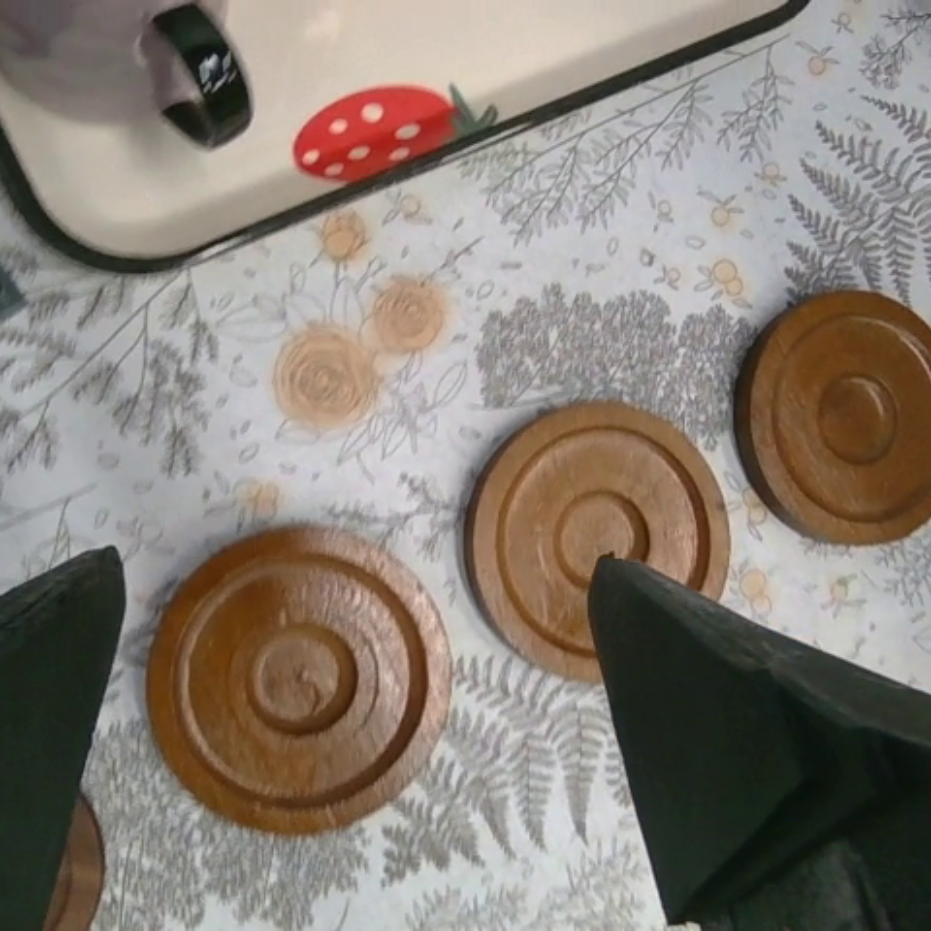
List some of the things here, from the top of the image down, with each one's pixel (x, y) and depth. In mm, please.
- round brown wooden coaster: [580, 483], 326 mm
- round brown wooden coaster: [299, 677], 302 mm

